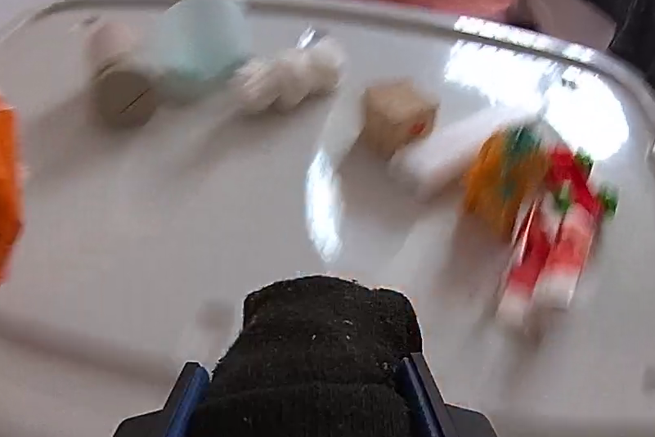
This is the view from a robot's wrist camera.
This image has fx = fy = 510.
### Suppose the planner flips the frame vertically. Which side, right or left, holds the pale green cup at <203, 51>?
left

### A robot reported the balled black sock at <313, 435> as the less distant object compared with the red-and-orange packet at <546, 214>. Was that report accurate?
yes

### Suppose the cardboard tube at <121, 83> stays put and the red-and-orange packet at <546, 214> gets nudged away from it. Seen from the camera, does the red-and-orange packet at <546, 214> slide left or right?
right

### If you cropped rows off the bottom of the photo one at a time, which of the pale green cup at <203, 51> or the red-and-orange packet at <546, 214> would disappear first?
the red-and-orange packet

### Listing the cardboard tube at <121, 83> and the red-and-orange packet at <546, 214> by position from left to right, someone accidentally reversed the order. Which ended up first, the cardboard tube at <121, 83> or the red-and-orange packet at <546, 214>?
the red-and-orange packet

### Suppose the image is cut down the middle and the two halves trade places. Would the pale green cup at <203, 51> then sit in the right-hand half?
yes

